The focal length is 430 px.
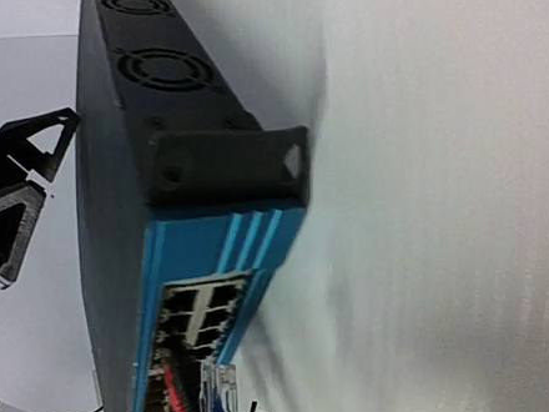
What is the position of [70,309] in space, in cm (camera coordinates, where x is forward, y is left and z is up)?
(83.2, 43.7, -22.2)

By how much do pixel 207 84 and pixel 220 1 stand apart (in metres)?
0.040

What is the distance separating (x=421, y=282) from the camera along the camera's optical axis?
8.3 cm

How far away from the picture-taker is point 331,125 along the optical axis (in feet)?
0.346

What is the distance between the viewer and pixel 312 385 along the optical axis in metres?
0.120

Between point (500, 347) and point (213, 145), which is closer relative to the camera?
point (500, 347)

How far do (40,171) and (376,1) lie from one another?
0.338 meters

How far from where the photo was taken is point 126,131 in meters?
0.116

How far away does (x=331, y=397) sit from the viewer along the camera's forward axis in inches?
4.41

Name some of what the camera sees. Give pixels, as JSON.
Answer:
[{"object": "clear plug", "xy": [220, 385]}]

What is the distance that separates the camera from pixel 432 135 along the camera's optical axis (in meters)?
0.078

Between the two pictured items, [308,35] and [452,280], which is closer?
[452,280]

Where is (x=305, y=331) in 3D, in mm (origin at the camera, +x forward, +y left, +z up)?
(122, -9, -37)

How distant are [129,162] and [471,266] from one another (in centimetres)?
9.0

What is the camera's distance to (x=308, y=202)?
117 mm

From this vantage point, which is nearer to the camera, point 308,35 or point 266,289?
point 308,35

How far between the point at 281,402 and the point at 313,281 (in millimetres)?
52

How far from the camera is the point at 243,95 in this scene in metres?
0.148
